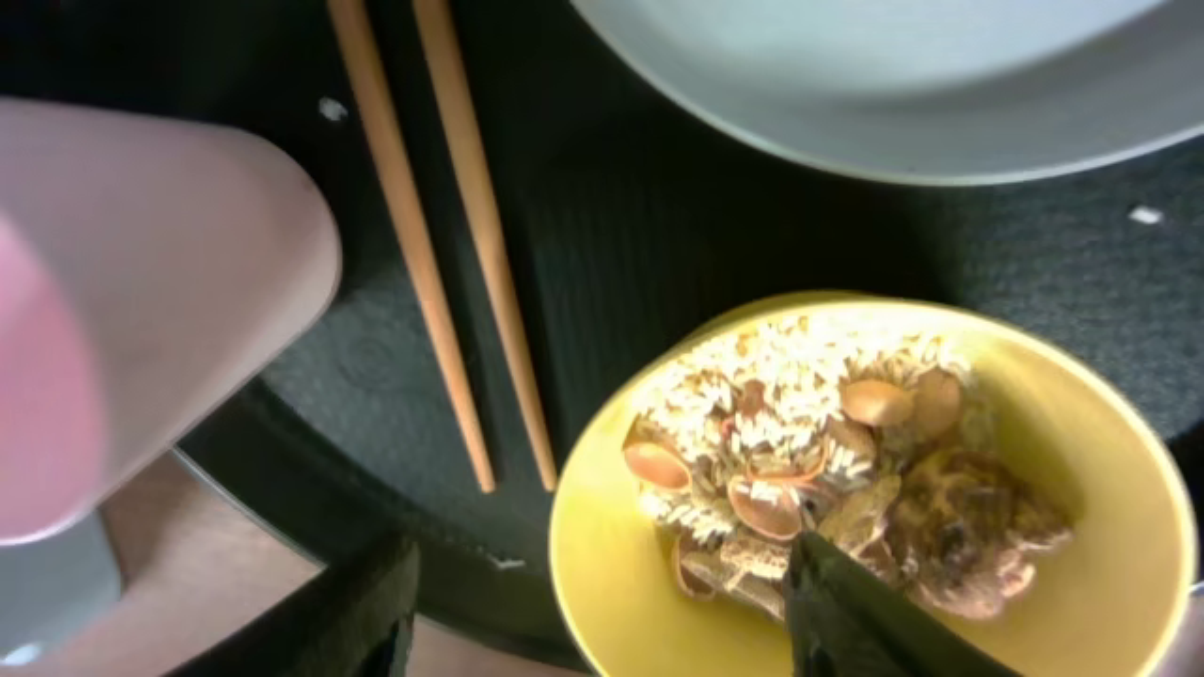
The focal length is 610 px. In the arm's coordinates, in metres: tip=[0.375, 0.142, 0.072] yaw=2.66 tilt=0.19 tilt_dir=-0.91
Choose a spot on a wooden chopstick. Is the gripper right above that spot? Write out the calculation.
Wooden chopstick: at (362, 68)
Where the gripper would land: (638, 401)
Offset right in the picture ≈ -0.070 m
Offset up in the picture ≈ 0.075 m
Picture right, in the arm's axes = (cos(yaw), sin(yaw)) = (cos(2.66), sin(2.66)) = (-0.886, 0.463)
Picture up, in the arm's axes = (-sin(yaw), cos(yaw)) = (-0.463, -0.886)
Move = offset right × picture right + offset up × picture up = -0.070 × (-0.886, 0.463) + 0.075 × (-0.463, -0.886) = (0.027, -0.099) m
New position = tip + move = (0.375, 0.142) + (0.027, -0.099) = (0.402, 0.043) m
Distance to move = √(0.027² + (-0.099)²) = 0.103 m
Lined up (within 0.02 m)? 0.103 ≥ 0.02, so no
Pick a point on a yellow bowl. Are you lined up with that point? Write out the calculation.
Yellow bowl: at (1093, 621)
Where the gripper would land: (638, 401)
Offset right in the picture ≈ 0.092 m
Offset up in the picture ≈ -0.027 m
Picture right, in the arm's axes = (cos(yaw), sin(yaw)) = (cos(2.66), sin(2.66)) = (-0.886, 0.463)
Picture up, in the arm's axes = (-sin(yaw), cos(yaw)) = (-0.463, -0.886)
Move = offset right × picture right + offset up × picture up = 0.092 × (-0.886, 0.463) + (-0.027) × (-0.463, -0.886) = (-0.069, 0.067) m
New position = tip + move = (0.375, 0.142) + (-0.069, 0.067) = (0.306, 0.209) m
Distance to move = √((-0.069)² + 0.067²) = 0.096 m
Lined up (within 0.02 m)? 0.096 ≥ 0.02, so no
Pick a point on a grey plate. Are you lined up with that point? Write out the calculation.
Grey plate: at (943, 93)
Where the gripper would land: (638, 401)
Offset right in the picture ≈ 0.060 m
Offset up in the picture ≈ 0.070 m
Picture right, in the arm's axes = (cos(yaw), sin(yaw)) = (cos(2.66), sin(2.66)) = (-0.886, 0.463)
Picture up, in the arm's axes = (-sin(yaw), cos(yaw)) = (-0.463, -0.886)
Move = offset right × picture right + offset up × picture up = 0.060 × (-0.886, 0.463) + 0.070 × (-0.463, -0.886) = (-0.086, -0.034) m
New position = tip + move = (0.375, 0.142) + (-0.086, -0.034) = (0.289, 0.108) m
Distance to move = √((-0.086)² + (-0.034)²) = 0.092 m
Lined up (within 0.02 m)? 0.092 ≥ 0.02, so no
